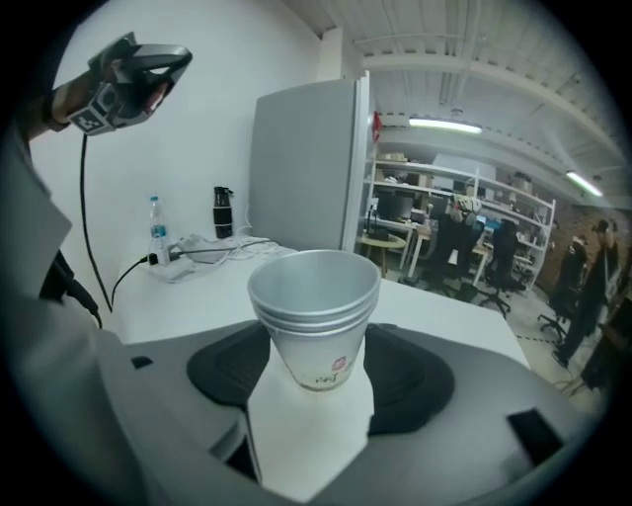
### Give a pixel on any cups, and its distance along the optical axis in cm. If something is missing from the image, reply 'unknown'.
(x=314, y=322), 6.1cm

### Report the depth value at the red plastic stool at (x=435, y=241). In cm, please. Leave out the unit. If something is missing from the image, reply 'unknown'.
unknown

